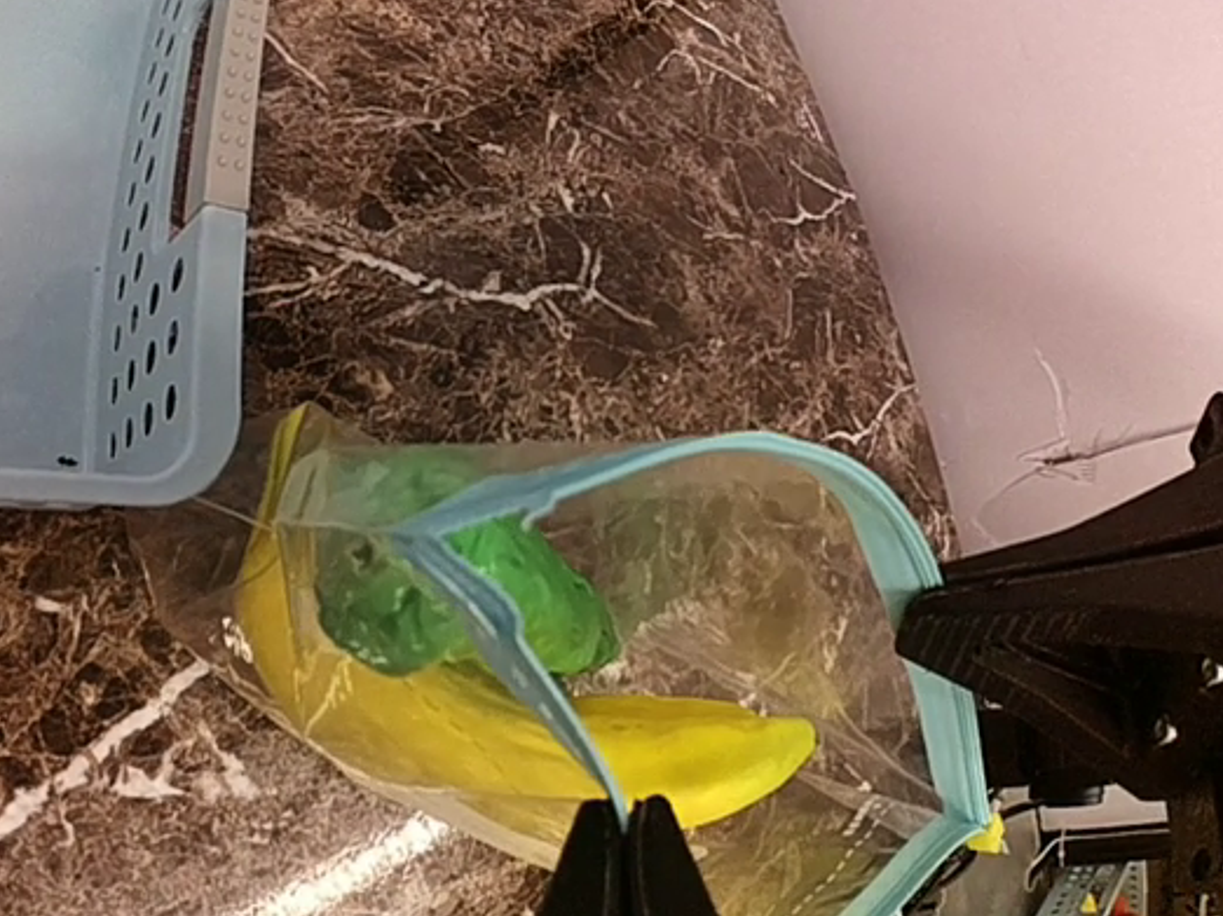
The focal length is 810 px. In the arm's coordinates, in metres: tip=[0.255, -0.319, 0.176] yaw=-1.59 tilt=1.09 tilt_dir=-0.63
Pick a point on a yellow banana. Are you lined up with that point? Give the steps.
Yellow banana: at (675, 748)
Spot straight below the gripper: (201, 748)
Offset right in the picture ≈ 0.073 m
Offset up in the picture ≈ 0.007 m
Picture right, in the arm's axes = (cos(yaw), sin(yaw)) = (cos(-1.59), sin(-1.59)) = (-0.019, -1.000)
Picture up, in the arm's axes = (-sin(yaw), cos(yaw)) = (1.000, -0.019)
Move = offset right × picture right + offset up × picture up = 0.073 × (-0.019, -1.000) + 0.007 × (1.000, -0.019) = (0.006, -0.073) m
New position = tip + move = (0.255, -0.319) + (0.006, -0.073) = (0.261, -0.392) m
Distance to move = √(0.006² + (-0.073)²) = 0.073 m
Lined up (within 0.02 m)? 0.073 ≥ 0.02, so no
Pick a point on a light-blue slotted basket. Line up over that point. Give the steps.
Light-blue slotted basket: at (19, 190)
Spot straight below the gripper: (201, 748)
Offset right in the picture ≈ -0.089 m
Offset up in the picture ≈ 0.147 m
Picture right, in the arm's axes = (cos(yaw), sin(yaw)) = (cos(-1.59), sin(-1.59)) = (-0.019, -1.000)
Picture up, in the arm's axes = (-sin(yaw), cos(yaw)) = (1.000, -0.019)
Move = offset right × picture right + offset up × picture up = -0.089 × (-0.019, -1.000) + 0.147 × (1.000, -0.019) = (0.149, 0.086) m
New position = tip + move = (0.255, -0.319) + (0.149, 0.086) = (0.404, -0.233) m
Distance to move = √(0.149² + 0.086²) = 0.172 m
Lined up before the move (within 0.02 m)? 0.172 ≥ 0.02, so no
